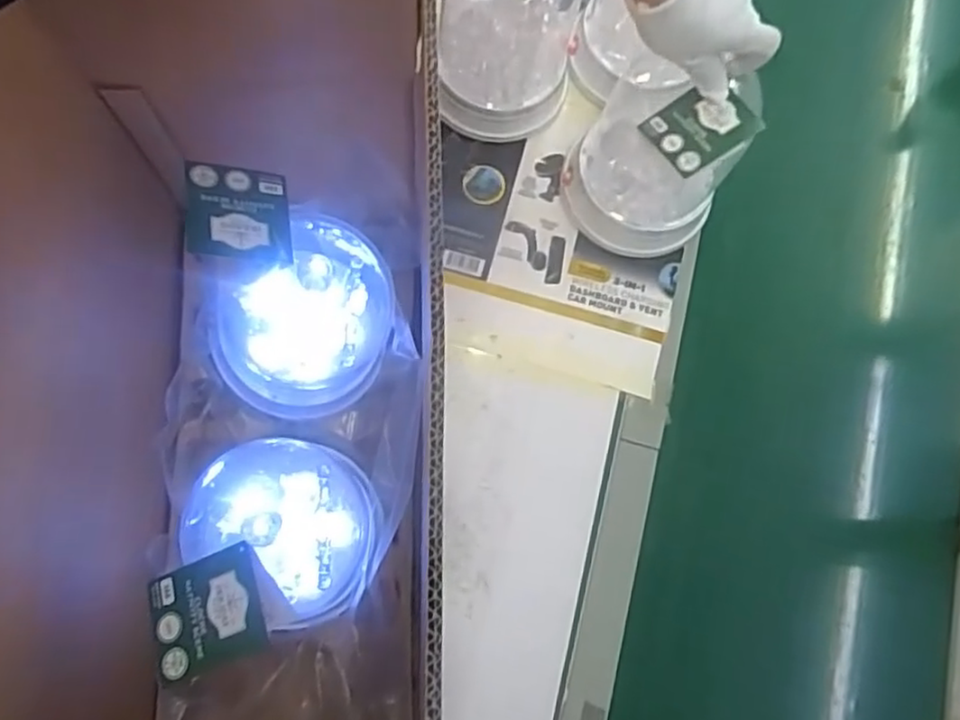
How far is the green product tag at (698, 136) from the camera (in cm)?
51.5
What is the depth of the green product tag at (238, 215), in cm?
42.9
